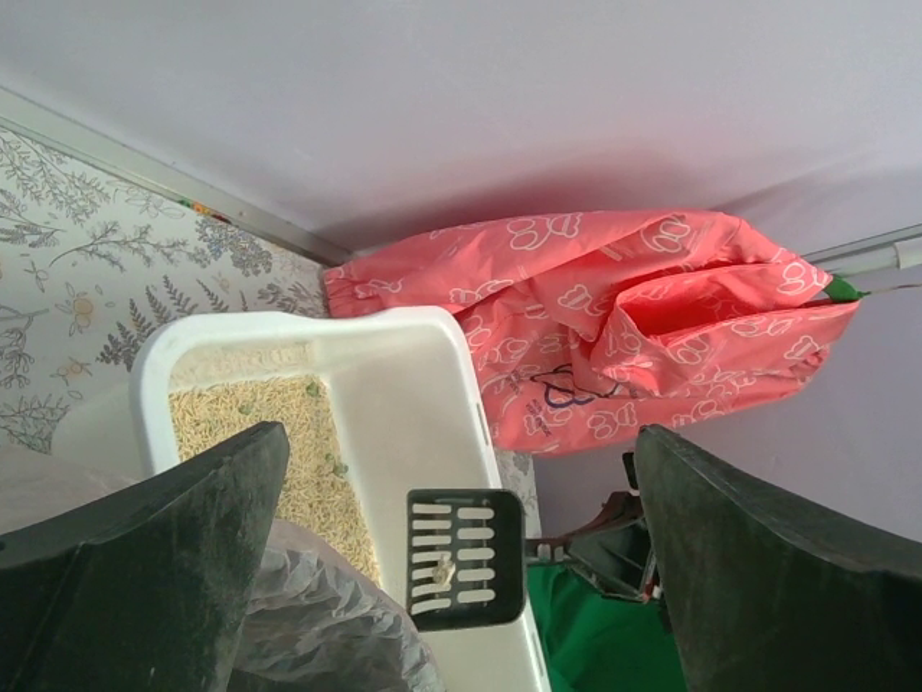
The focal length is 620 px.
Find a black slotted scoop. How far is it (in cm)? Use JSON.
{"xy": [464, 522], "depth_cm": 47.6}
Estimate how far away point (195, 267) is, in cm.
49.9
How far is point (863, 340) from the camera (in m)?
0.81
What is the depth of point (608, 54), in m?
0.44
